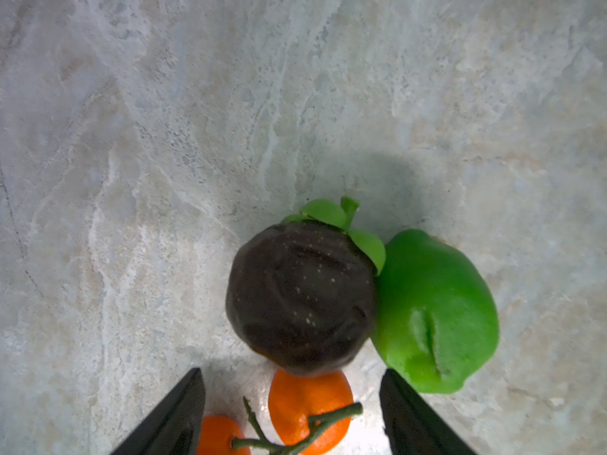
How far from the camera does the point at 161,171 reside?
13.1 centimetres

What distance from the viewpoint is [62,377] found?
13.9 centimetres

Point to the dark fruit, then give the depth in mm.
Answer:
[299,300], 83 mm

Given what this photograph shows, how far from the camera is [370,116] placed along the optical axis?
133mm

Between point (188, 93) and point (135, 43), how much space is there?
3.4 centimetres

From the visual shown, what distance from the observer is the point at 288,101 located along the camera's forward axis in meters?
0.13

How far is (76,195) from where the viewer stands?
130 millimetres

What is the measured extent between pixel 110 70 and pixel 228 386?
0.17 m

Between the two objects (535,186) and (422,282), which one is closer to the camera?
(422,282)

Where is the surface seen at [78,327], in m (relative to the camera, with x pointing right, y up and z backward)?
(-0.127, -0.053, -0.137)

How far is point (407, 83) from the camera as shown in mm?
133

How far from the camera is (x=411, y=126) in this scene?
0.14m

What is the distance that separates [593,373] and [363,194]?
16.5cm

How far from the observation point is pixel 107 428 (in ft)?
0.47

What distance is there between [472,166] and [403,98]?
49 mm

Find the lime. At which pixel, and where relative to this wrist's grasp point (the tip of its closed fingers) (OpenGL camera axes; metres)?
[437, 311], offset (0.055, 0.024, -0.005)

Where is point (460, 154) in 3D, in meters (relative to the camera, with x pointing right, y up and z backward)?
(0.081, 0.035, -0.137)

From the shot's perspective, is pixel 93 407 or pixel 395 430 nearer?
pixel 395 430

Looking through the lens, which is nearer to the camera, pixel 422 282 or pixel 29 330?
pixel 422 282
